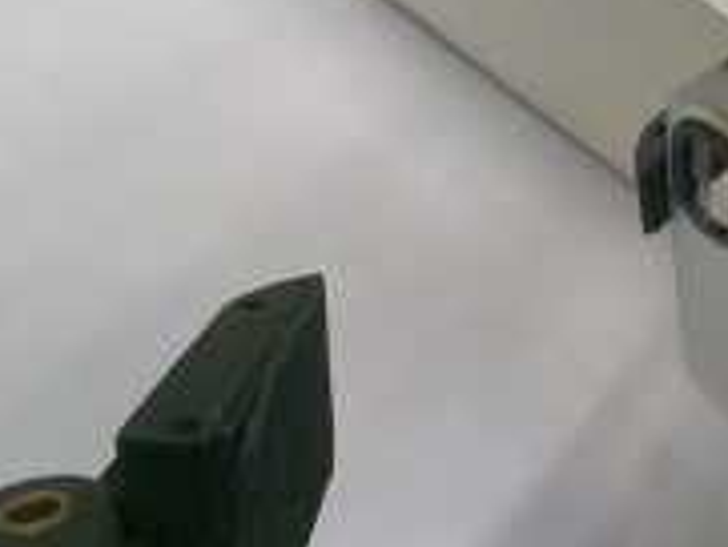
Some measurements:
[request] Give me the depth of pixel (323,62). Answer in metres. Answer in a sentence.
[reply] The camera's distance to pixel (323,62) comes out to 0.376 m.
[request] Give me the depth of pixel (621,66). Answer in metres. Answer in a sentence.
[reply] From where the picture was taken, pixel (621,66) is about 0.348 m away.
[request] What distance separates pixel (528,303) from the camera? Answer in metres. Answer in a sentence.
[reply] Looking through the camera, pixel (528,303) is about 0.329 m away.
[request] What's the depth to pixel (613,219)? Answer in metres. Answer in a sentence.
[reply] Seen from the camera, pixel (613,219) lies at a depth of 0.369 m.
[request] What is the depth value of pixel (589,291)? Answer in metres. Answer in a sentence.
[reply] Pixel (589,291) is at a depth of 0.341 m.
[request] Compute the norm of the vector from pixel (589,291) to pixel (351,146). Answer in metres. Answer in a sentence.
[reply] Between pixel (589,291) and pixel (351,146), the distance is 0.110 m.
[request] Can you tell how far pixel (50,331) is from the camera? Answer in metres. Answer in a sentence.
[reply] In camera coordinates, pixel (50,331) has a depth of 0.276 m.
